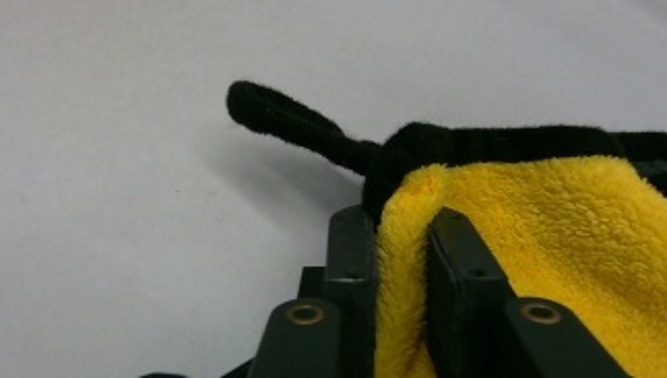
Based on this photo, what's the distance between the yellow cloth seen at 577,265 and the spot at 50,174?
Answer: 133 mm.
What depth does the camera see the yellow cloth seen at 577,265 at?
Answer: 96 mm.
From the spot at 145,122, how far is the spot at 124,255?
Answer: 40 mm.
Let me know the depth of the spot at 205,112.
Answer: 135 mm.
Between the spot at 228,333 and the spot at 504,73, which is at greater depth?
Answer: The spot at 504,73.
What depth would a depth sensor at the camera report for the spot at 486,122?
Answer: 141 mm.
